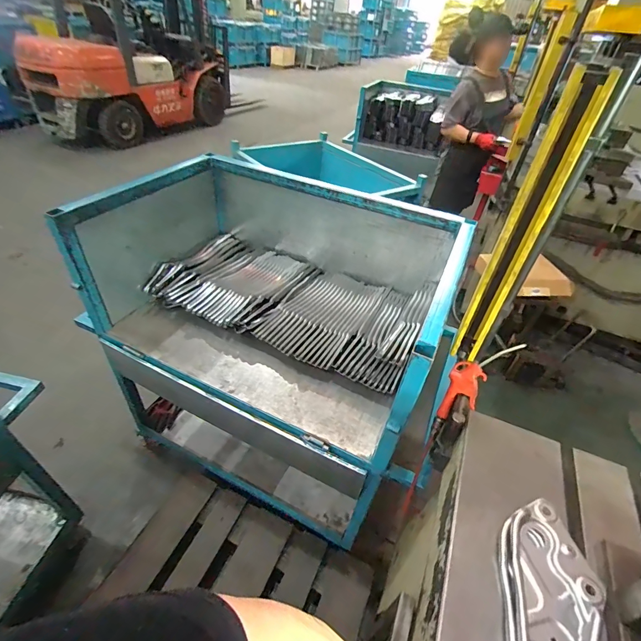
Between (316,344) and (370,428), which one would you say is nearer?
(370,428)

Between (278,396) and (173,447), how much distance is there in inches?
32.69

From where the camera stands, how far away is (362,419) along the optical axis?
3.305ft

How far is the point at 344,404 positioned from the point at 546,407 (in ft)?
6.007

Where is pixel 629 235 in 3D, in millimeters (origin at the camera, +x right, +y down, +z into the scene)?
(1779, -489, 2071)

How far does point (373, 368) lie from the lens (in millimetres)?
1038

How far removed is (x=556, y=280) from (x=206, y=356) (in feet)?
5.524

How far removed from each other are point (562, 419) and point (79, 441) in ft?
9.101

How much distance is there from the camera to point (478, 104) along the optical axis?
2.244m

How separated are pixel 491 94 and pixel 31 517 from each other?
3.165 m

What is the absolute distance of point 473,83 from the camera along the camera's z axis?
2187 mm

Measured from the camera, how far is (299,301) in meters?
1.244

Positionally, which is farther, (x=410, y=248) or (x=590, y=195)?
(x=590, y=195)

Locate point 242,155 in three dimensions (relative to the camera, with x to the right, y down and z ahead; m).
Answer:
(-0.502, -1.067, 2.295)

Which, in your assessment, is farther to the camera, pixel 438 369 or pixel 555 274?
pixel 555 274

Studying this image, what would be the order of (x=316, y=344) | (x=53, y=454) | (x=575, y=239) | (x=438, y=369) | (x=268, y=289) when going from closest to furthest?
1. (x=438, y=369)
2. (x=316, y=344)
3. (x=268, y=289)
4. (x=53, y=454)
5. (x=575, y=239)

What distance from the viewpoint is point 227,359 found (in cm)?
113.7

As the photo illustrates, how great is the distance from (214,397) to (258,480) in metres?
0.589

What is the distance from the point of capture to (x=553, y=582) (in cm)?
48.7

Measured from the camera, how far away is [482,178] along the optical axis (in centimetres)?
256.5

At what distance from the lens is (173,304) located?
1.226 meters

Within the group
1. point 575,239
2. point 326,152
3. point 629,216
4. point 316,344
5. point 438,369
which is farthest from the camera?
point 326,152

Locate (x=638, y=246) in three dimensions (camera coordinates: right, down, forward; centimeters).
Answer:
(186.2, -43.5, 210.3)
